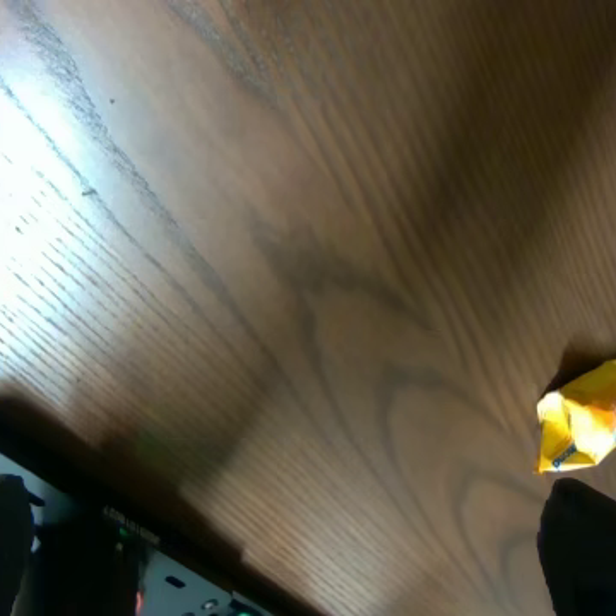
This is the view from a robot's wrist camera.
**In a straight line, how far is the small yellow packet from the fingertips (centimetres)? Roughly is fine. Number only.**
29

